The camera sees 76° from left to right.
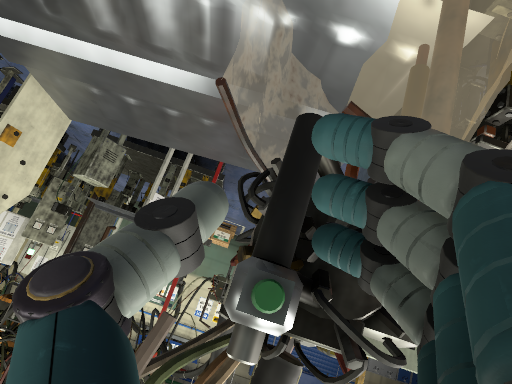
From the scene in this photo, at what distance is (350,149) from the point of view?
0.162 meters

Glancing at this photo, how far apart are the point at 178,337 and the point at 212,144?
6.447 m

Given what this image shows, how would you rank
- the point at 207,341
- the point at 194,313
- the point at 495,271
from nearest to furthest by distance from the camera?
the point at 495,271, the point at 207,341, the point at 194,313

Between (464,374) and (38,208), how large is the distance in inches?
209.40

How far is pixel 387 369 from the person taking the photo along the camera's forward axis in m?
6.658

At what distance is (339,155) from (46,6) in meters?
0.839

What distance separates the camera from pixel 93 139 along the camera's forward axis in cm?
251.6

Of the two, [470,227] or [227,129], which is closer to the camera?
[470,227]

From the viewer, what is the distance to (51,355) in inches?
3.74

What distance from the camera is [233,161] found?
1.306 metres

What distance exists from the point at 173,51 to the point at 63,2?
24.1 cm

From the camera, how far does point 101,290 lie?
0.403 ft

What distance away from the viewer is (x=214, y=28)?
2.161ft

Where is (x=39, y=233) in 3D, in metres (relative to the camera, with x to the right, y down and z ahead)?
(-2.937, 0.563, 4.449)

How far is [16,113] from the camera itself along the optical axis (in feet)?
4.784

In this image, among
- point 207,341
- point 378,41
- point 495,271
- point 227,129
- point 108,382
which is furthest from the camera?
point 227,129

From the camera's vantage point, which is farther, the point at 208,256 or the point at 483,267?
the point at 208,256

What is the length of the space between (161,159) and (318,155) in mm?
3190

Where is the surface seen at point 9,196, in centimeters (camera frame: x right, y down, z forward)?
(-112.3, 2.1, 149.5)

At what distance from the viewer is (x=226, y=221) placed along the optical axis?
6.403 m

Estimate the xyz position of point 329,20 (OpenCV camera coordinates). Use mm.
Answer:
(130, -304, 581)

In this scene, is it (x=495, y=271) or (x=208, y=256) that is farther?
(x=208, y=256)

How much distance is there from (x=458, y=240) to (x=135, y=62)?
2.891 feet
